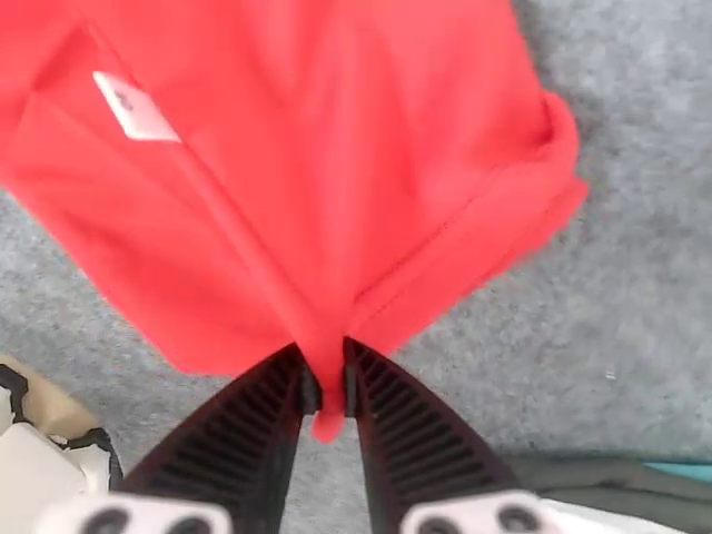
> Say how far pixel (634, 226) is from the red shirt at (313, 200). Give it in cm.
About 12.3 centimeters apart.
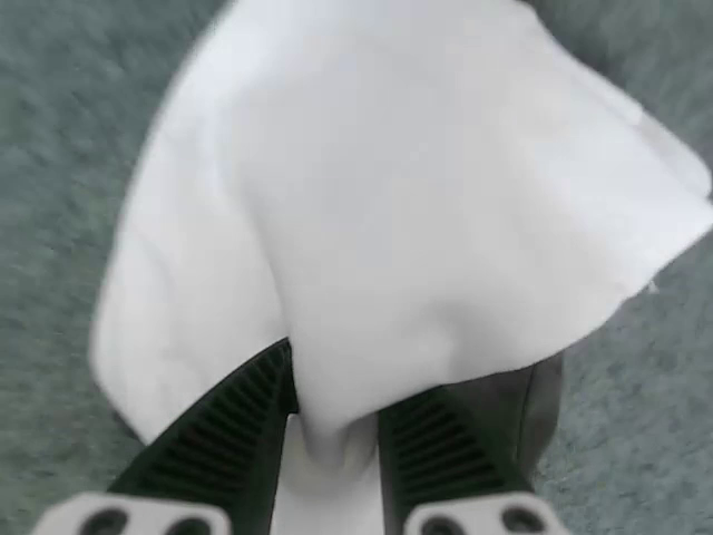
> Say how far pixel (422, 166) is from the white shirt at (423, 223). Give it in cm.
About 1.9 centimeters apart.
